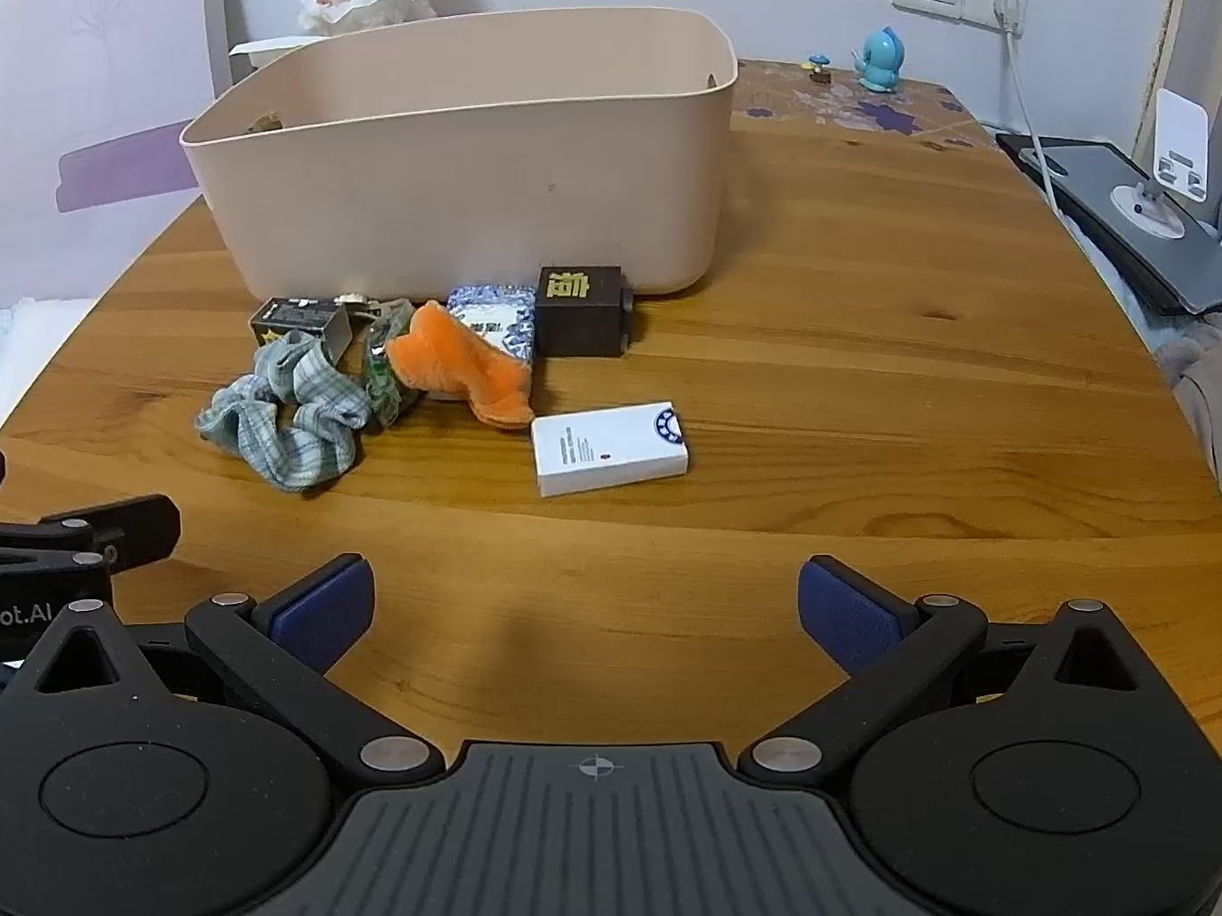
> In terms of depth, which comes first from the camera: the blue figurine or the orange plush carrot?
The orange plush carrot
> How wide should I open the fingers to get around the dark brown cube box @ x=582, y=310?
4.6 centimetres
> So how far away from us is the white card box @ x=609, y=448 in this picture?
26.1 centimetres
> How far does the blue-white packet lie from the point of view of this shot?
31.3 centimetres
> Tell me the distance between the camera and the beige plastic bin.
28.0 centimetres
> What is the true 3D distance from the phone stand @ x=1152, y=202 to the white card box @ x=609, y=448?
69.1 centimetres
